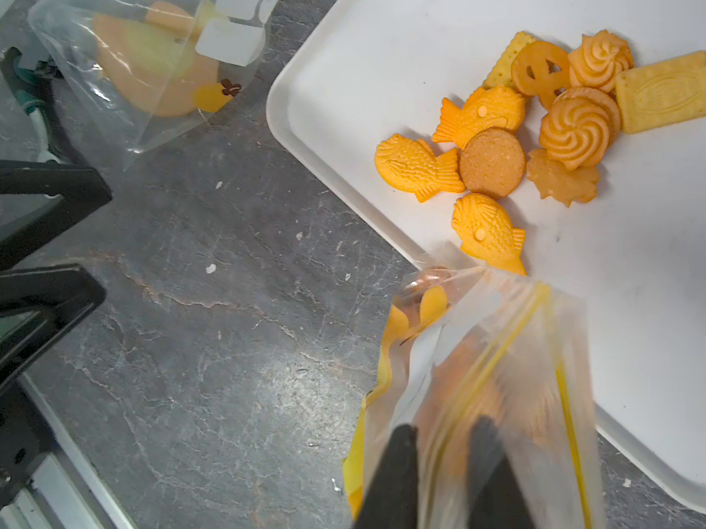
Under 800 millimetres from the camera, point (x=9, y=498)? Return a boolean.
true

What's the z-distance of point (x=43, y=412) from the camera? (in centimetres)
roughly 38.1 centimetres

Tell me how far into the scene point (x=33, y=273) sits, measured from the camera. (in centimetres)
roughly 16.3 centimetres

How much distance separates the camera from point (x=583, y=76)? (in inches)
roughly 9.1 inches

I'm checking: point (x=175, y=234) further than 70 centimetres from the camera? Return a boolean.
false

